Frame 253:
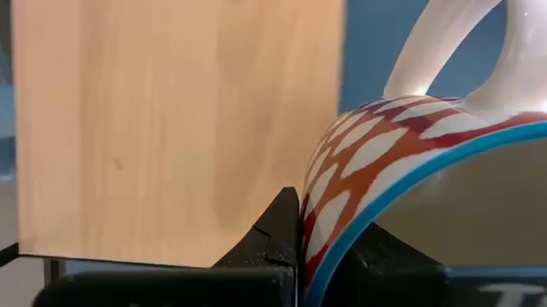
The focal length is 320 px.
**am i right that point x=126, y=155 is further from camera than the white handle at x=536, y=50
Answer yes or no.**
Yes.

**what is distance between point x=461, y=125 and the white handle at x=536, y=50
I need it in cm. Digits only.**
4.2

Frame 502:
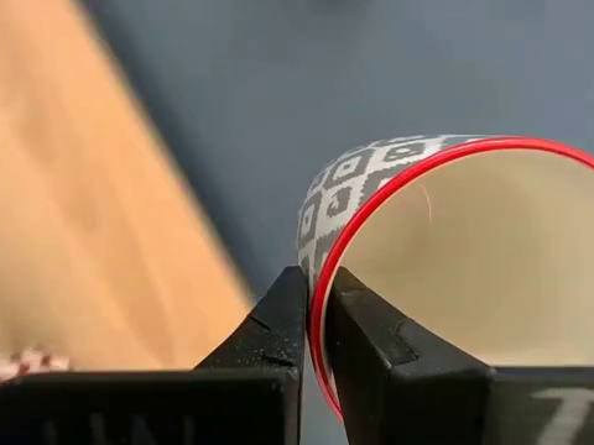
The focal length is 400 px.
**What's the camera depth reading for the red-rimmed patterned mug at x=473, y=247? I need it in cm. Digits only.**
13.0

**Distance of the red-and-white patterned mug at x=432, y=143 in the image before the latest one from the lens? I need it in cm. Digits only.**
6.4

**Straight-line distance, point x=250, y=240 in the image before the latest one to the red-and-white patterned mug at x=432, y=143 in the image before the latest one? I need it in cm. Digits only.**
4.3

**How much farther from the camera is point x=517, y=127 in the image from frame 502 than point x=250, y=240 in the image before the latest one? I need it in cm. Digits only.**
16.7

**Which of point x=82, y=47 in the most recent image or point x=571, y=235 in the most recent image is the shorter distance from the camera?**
point x=571, y=235 in the most recent image

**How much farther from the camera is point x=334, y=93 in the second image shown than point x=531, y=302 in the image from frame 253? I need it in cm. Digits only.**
22.0

